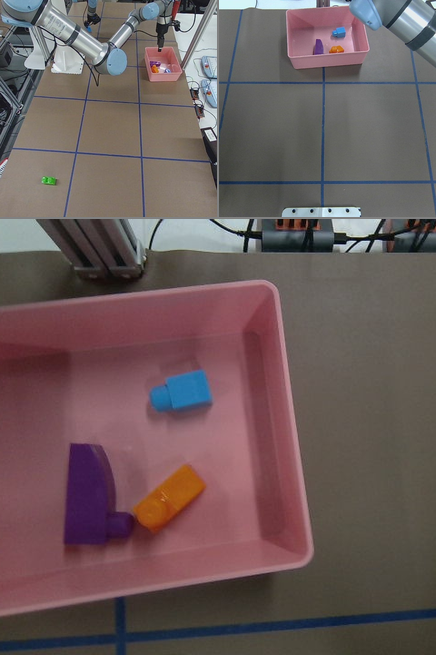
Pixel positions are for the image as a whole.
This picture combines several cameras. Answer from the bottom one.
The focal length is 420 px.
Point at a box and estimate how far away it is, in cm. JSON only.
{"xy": [293, 446], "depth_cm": 35.1}
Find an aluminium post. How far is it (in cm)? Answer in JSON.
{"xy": [92, 245], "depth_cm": 38.3}
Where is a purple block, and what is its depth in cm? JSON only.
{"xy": [86, 506], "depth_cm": 39.5}
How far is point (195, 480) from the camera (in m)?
0.415
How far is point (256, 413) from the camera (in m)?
0.446
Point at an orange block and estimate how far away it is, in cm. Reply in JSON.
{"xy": [171, 496], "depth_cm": 39.7}
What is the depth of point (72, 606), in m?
0.418
